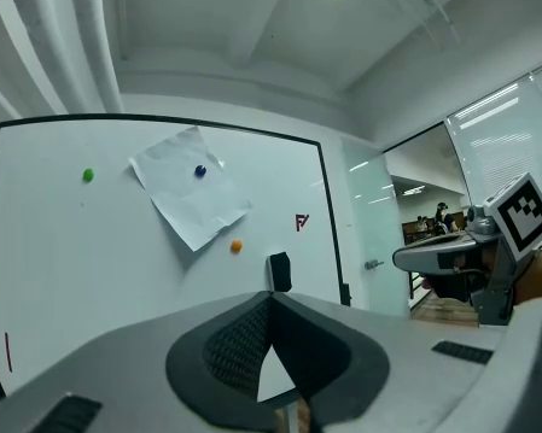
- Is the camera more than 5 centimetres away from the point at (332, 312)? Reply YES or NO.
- YES.
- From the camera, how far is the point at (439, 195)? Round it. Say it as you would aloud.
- Two hundred forty-three centimetres.
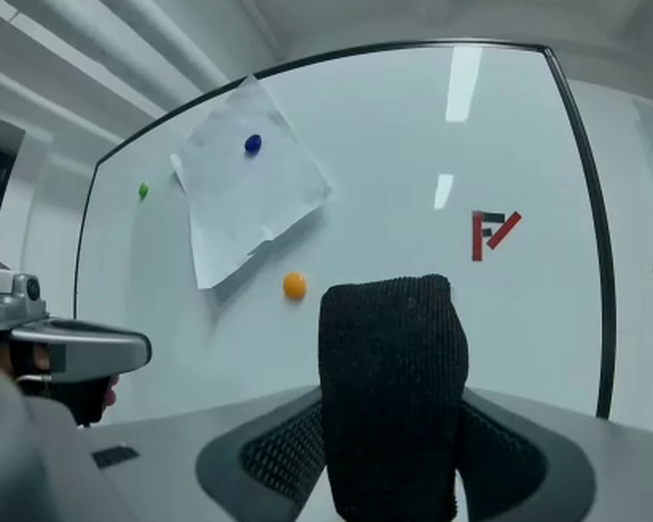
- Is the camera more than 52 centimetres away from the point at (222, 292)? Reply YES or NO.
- NO.
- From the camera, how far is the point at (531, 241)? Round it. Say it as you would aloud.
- Twenty centimetres.
